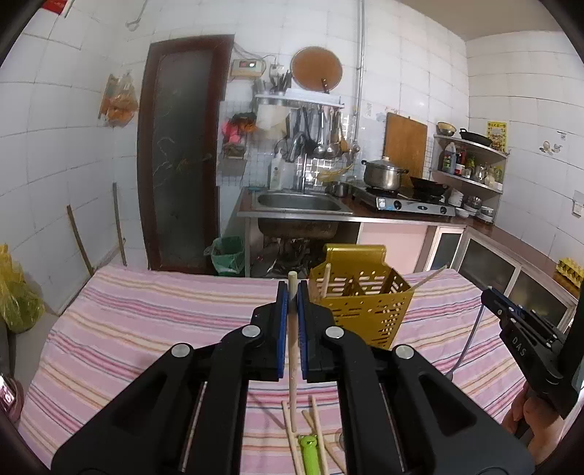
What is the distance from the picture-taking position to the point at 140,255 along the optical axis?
1.595m

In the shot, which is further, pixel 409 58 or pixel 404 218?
pixel 409 58

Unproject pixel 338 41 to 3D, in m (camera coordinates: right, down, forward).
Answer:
(0.350, -1.414, 1.192)

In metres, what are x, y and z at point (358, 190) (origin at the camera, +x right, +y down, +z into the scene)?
(0.432, -0.279, 1.397)

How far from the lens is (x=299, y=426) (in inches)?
8.12

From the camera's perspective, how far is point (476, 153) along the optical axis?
1.413m

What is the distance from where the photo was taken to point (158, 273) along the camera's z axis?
18.44 inches

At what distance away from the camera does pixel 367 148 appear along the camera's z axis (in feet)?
5.003

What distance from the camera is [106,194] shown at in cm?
123.9

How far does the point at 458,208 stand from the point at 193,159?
2.116 metres

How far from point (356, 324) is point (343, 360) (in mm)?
271

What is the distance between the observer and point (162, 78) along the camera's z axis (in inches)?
44.46

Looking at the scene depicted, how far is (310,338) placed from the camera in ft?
0.232

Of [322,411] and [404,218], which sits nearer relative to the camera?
[322,411]

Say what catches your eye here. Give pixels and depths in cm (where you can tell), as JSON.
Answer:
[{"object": "pink striped cloth", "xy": [146, 329], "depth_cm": 30.9}, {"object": "yellow perforated utensil holder", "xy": [361, 303], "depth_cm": 28.9}, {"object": "wooden chopstick", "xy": [293, 350], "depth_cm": 11.1}, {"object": "sink", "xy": [299, 202]}, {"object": "pot", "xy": [383, 173], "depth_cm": 122.0}, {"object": "green bin", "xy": [228, 254]}]

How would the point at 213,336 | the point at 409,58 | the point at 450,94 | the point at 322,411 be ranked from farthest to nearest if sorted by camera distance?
the point at 450,94, the point at 409,58, the point at 213,336, the point at 322,411

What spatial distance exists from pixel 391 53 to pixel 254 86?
3.806 ft

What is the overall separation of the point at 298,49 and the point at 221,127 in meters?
0.789
